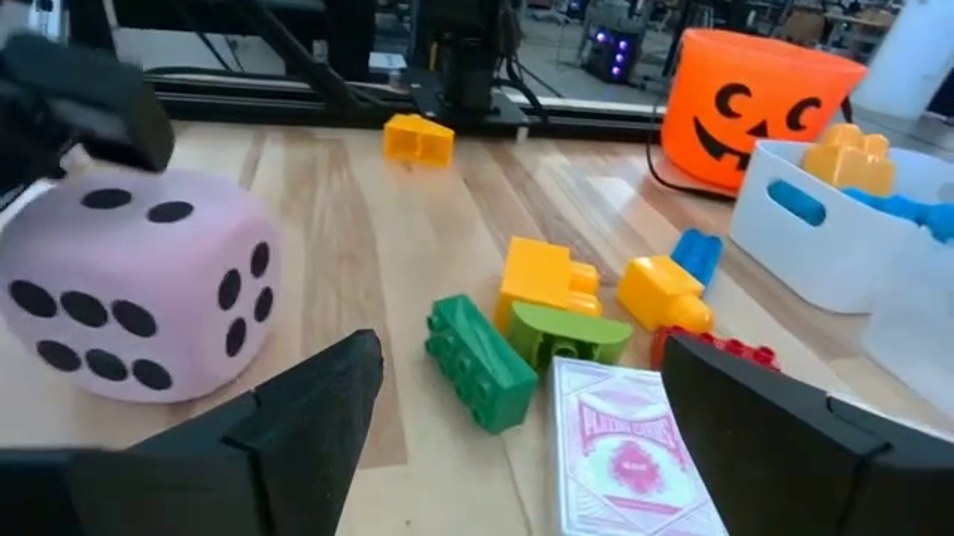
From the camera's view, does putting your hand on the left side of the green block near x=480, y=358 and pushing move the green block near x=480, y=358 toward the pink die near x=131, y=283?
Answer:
no
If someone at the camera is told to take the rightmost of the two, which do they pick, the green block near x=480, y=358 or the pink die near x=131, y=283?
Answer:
the green block
